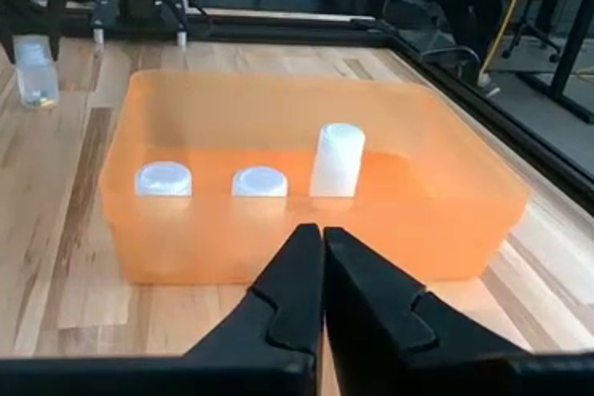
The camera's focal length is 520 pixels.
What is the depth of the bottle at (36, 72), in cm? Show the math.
Actual size ≈ 6.8 cm
Edge pixels: (32, 36), (41, 108)
Apparent size = sqrt((41 - 32)^2 + (108 - 36)^2) = 73 px
Distance = focal length * actual size / apparent size = 520 * 6.8 / 73 = 48.4 cm
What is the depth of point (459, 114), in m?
0.587
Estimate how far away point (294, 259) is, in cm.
8.6
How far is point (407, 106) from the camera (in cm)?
45.7
